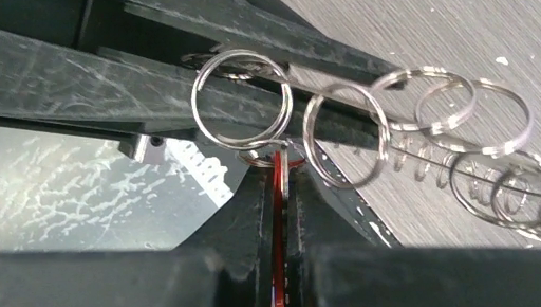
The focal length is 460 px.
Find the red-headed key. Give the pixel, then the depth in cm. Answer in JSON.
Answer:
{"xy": [278, 178], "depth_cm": 12.4}

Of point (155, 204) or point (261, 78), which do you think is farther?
point (155, 204)

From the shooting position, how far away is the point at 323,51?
0.105 meters

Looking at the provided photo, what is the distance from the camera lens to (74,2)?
0.126 metres

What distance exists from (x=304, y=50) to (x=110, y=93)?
4.7 cm

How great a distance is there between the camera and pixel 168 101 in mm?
109

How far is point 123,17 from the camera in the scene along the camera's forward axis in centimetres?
13.4

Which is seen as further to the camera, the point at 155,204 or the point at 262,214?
the point at 155,204

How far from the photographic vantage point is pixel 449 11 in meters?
0.427

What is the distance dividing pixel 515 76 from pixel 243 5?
402mm

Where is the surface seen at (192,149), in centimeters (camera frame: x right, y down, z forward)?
(-8.4, -0.5, 50.5)

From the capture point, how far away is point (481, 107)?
435mm

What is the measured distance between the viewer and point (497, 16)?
41.9 centimetres

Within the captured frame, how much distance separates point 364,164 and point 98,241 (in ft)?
1.045

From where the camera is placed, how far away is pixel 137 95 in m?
0.109

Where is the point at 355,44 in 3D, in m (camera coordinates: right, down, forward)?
(0.086, -0.110, 0.453)

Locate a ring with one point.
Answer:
(242, 97)

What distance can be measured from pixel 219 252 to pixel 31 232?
56.7 cm

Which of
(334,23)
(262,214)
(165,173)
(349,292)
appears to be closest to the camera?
(349,292)
